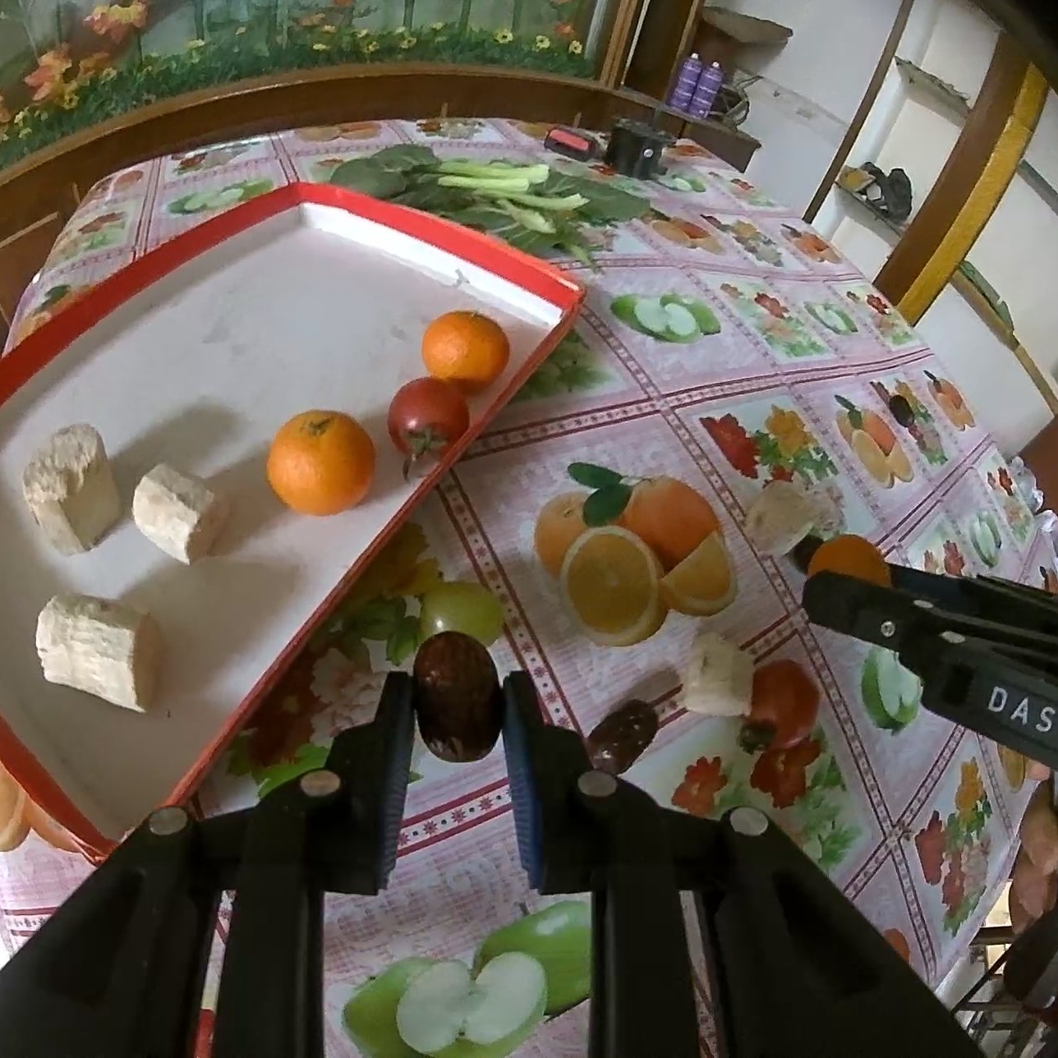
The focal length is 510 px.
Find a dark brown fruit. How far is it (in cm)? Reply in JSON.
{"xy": [456, 697], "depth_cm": 11.0}
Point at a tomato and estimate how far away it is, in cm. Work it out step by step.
Pixel: (429, 416)
Edge pixels: (390, 435), (468, 404)
Size in the image = √((468 - 390)² + (435 - 404)²) = 84 px
Physical size ≈ 2.9 cm
Depth = focal length × physical size / size in the image = 510 × 2.9 / 84 = 17.6 cm
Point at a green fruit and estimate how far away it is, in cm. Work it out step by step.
Pixel: (462, 613)
Edge pixels: (419, 612), (503, 613)
Size in the image = √((503 - 419)² + (613 - 612)²) = 84 px
Physical size ≈ 2.6 cm
Depth = focal length × physical size / size in the image = 510 × 2.6 / 84 = 15.8 cm
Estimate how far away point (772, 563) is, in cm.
19.4
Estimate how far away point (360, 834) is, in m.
0.068
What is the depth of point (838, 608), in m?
0.130
